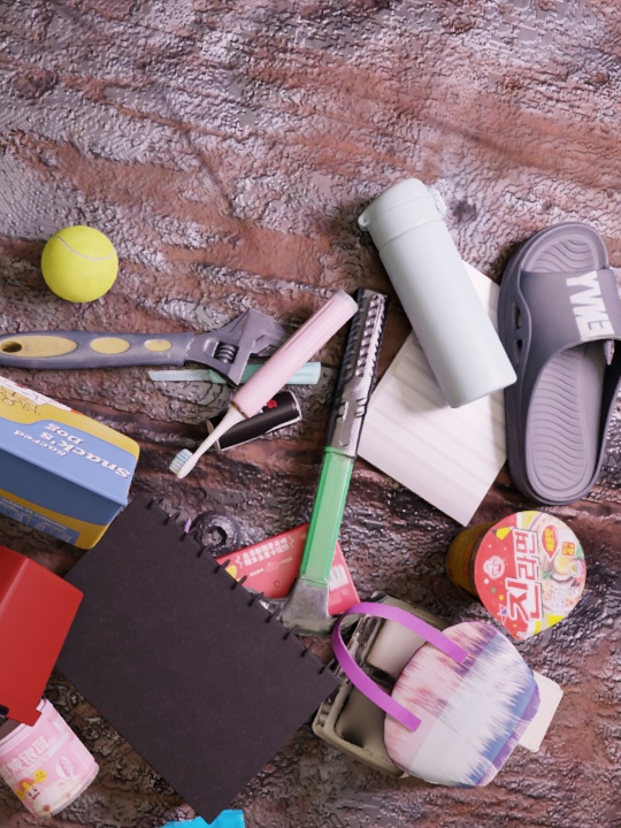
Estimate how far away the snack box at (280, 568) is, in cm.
94.8
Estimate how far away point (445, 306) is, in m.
0.920
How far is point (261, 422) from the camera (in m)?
0.930
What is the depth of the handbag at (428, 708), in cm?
87.5
